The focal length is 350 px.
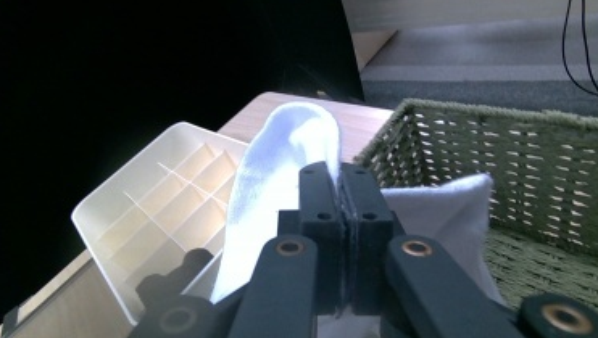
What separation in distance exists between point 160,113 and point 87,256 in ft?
3.17

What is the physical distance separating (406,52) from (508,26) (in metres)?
0.47

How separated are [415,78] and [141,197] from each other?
4.785ft

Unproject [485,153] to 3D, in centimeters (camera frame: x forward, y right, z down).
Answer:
(24.9, 13.4, -1.1)

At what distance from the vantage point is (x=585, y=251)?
24.4cm

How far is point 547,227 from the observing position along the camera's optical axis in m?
0.26

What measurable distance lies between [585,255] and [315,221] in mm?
263

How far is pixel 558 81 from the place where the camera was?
1.24 meters

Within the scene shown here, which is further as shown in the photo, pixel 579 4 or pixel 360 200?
pixel 579 4

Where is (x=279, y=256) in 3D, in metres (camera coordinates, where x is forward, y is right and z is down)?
(0.067, -0.004, 0.017)

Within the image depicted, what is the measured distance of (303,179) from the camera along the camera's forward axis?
0.329 feet

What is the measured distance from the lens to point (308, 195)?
9.0 cm

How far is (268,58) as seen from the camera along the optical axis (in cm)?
160.5

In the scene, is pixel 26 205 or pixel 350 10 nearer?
pixel 26 205

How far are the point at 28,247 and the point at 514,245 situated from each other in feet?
4.67

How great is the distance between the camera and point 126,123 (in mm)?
1300

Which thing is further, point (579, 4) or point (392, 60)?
point (392, 60)

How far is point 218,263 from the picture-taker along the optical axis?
0.29 m

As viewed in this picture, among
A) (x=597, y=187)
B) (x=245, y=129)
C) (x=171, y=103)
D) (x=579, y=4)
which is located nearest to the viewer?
(x=597, y=187)

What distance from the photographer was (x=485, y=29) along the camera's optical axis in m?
1.66

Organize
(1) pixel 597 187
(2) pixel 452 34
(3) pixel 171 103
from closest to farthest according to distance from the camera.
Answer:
(1) pixel 597 187
(3) pixel 171 103
(2) pixel 452 34

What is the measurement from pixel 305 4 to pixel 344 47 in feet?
0.71

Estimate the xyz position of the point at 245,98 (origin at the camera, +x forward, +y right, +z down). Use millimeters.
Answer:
(1639, -249, -328)
